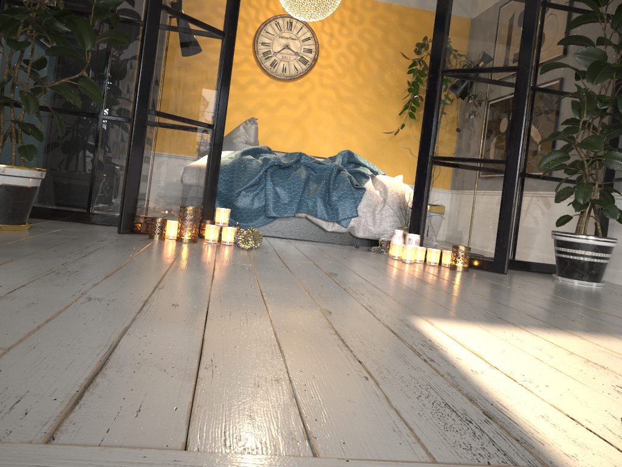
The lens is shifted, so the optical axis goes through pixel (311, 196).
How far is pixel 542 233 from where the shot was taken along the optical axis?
362 cm

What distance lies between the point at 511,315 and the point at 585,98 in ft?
5.32

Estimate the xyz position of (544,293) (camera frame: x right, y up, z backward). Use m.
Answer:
(1.11, -0.46, -2.55)

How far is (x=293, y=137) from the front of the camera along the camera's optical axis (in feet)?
19.7

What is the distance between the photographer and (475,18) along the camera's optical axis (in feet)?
10.9

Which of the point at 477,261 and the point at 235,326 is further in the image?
the point at 477,261

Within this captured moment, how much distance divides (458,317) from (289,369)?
86 cm

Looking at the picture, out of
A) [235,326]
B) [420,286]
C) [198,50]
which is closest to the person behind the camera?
[235,326]

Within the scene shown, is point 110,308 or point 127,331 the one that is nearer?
point 127,331

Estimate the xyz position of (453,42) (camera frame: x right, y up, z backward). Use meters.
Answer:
(0.90, 0.98, -3.41)

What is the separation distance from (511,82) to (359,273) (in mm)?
1580

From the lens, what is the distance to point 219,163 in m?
3.27

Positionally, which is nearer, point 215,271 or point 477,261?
point 215,271

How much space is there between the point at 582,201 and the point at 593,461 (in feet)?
8.37

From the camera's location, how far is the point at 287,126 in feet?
19.7

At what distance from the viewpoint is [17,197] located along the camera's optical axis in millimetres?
2418

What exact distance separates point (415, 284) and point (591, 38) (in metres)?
2.44

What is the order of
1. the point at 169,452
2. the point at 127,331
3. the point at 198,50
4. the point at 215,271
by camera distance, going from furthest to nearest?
the point at 198,50 > the point at 215,271 > the point at 127,331 > the point at 169,452

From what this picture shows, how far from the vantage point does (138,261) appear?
2.02m

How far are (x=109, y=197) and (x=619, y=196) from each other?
3.28 m

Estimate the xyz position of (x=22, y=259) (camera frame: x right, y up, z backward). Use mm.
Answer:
(-946, -205, -1760)

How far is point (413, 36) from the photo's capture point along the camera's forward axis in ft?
20.4

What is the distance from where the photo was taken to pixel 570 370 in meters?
1.22
